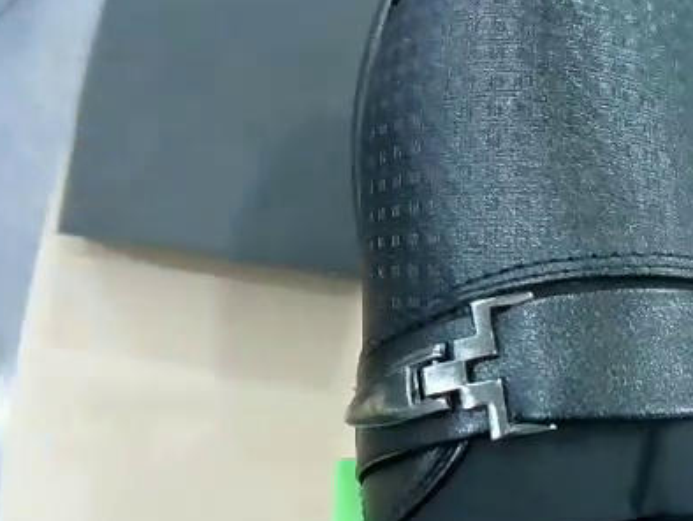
Estimate how far from the lens the point at <69, 22> is. Use centimetres.
156.3 centimetres.
How far is the point at <189, 264> from me, looking through this camera, in centimetres?
46.1 centimetres, roughly.
Are the camera and the point at <315, 162> separated by more than 80 centimetres? (Y/N)
N
Tell me the distance from the camera to the point at <685, 479>. Use centimetres.
Somewhere near 8.0 centimetres.
Determine whether the point at <247, 298> or the point at <486, 470> is closer to the camera.
Pretty sure it's the point at <486, 470>.
how far away is the point at <514, 416> from the camera in this shot
Use centimetres.
Roughly 8.8 centimetres from the viewpoint.
